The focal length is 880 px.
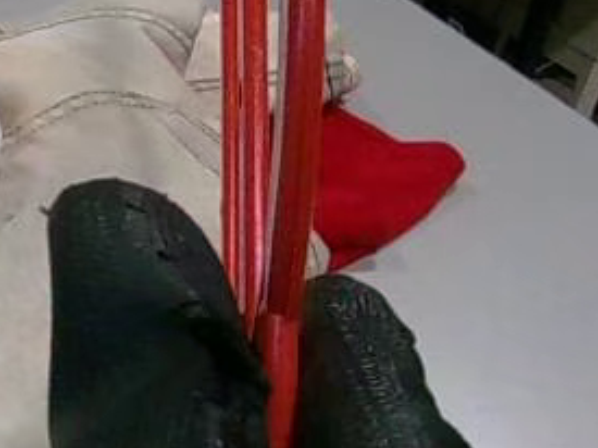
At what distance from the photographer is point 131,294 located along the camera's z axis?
0.237 feet

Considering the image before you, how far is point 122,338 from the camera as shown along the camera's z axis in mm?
68

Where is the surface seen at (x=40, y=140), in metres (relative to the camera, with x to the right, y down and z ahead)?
(-0.079, -0.026, 0.265)

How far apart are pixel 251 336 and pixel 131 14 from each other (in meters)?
0.307

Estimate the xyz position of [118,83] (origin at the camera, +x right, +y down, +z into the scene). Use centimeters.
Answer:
(-6.3, -4.9, 30.4)

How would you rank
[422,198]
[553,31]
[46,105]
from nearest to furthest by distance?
[46,105], [422,198], [553,31]

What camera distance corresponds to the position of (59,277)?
81 millimetres

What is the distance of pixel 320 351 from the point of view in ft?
0.245

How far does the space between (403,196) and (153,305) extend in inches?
14.31

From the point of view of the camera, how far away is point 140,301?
2.81 inches

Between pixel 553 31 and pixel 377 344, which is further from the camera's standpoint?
pixel 553 31

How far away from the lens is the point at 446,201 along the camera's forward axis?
0.436 m

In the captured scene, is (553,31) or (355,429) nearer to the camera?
(355,429)

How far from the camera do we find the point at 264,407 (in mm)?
68

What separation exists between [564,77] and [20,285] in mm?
1145

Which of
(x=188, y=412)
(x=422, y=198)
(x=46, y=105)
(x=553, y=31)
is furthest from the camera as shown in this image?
(x=553, y=31)

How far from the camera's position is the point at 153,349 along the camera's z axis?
0.218 feet

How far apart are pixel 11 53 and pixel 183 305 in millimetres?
266

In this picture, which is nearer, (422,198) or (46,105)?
(46,105)

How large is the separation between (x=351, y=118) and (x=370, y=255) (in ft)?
0.444

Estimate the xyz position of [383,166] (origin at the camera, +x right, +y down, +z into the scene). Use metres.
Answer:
(0.041, -0.028, 0.450)

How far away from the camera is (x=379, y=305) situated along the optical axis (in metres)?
0.081
